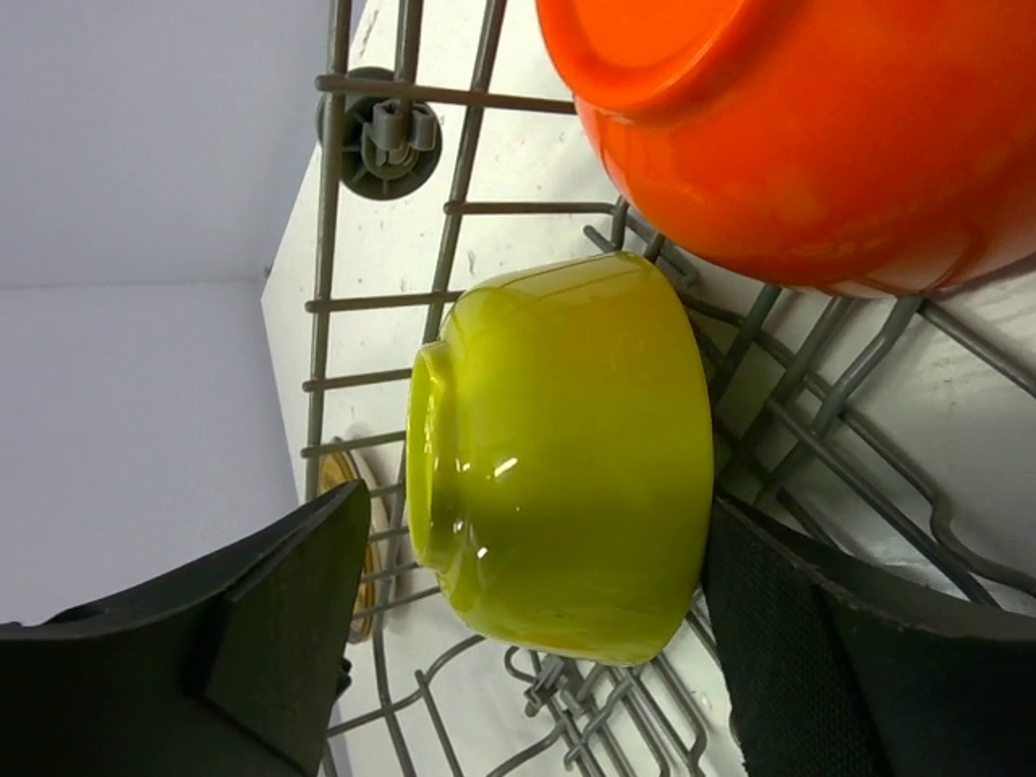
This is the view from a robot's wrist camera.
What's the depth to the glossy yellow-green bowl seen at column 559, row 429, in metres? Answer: About 0.116 metres
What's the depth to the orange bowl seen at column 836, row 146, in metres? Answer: About 0.085 metres
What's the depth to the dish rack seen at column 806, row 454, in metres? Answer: About 0.151 metres
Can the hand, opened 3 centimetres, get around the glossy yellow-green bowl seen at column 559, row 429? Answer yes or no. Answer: No
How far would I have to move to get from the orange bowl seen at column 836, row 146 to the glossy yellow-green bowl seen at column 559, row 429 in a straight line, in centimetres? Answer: About 6.2 centimetres
